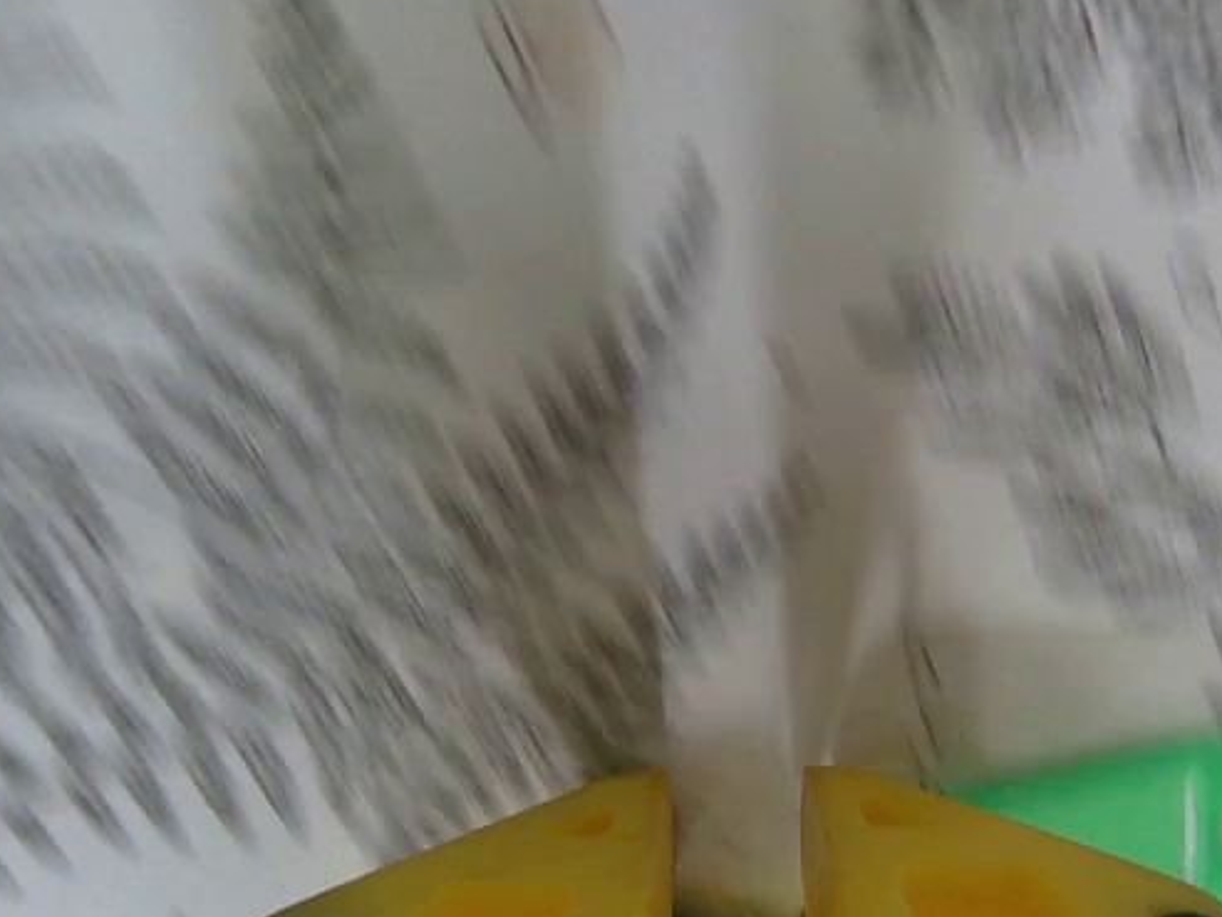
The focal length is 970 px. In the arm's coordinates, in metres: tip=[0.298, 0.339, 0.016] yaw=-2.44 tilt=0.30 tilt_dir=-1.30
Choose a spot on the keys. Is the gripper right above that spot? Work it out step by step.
Keys: pixel (1143, 806)
Going straight down, the gripper lands at: (739, 810)
Offset right in the image ≈ 0.042 m
Offset up in the image ≈ -0.004 m
Image right, in the arm's axes = (cos(yaw), sin(yaw)) = (cos(-2.44), sin(-2.44)) = (-0.764, -0.645)
Image up, in the arm's axes = (-sin(yaw), cos(yaw)) = (0.645, -0.764)
Move = offset right × image right + offset up × image up = 0.042 × (-0.764, -0.645) + (-0.004) × (0.645, -0.764) = (-0.035, -0.024) m
Goal = tip + move = (0.298, 0.339) + (-0.035, -0.024) = (0.263, 0.315) m
Distance to move = √((-0.035)² + (-0.024)²) = 0.042 m
Lined up (within 0.02 m)? 0.042 ≥ 0.02, so no
